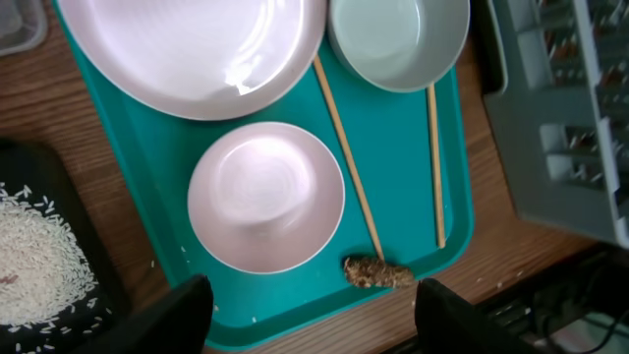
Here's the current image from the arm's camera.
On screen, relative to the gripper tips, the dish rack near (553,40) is higher.
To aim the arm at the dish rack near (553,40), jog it 19 cm to the right and 6 cm up.
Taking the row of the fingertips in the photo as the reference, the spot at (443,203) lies above it.
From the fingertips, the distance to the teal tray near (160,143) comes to 21 cm.
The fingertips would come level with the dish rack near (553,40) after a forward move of 20 cm.
